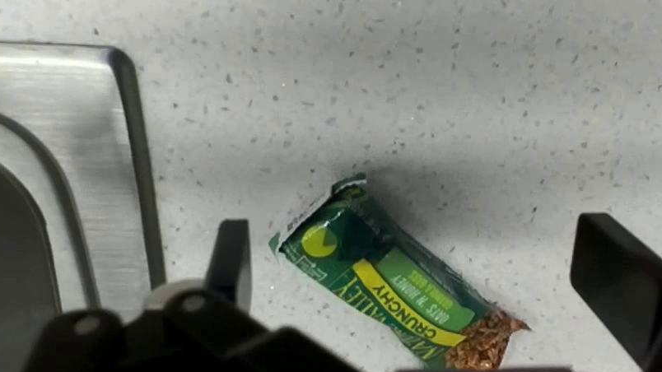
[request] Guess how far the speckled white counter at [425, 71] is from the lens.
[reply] Roughly 24.1cm from the viewpoint.
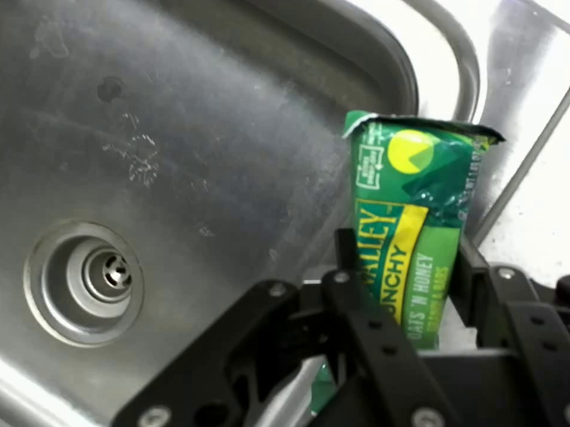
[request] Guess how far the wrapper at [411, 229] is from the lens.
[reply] Roughly 13.9cm from the viewpoint.
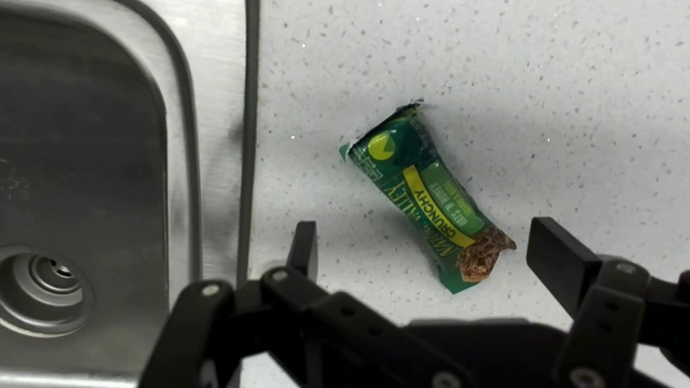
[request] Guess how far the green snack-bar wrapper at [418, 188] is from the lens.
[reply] Roughly 21.7cm from the viewpoint.
